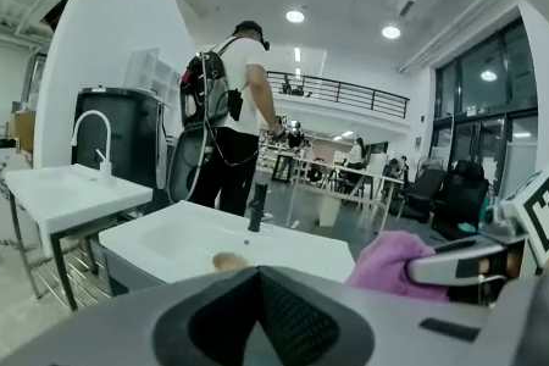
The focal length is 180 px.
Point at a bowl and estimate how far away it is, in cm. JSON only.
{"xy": [226, 261], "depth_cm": 44.7}
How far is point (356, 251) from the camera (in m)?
1.468
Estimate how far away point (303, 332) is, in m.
0.065
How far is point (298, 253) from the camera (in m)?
0.505
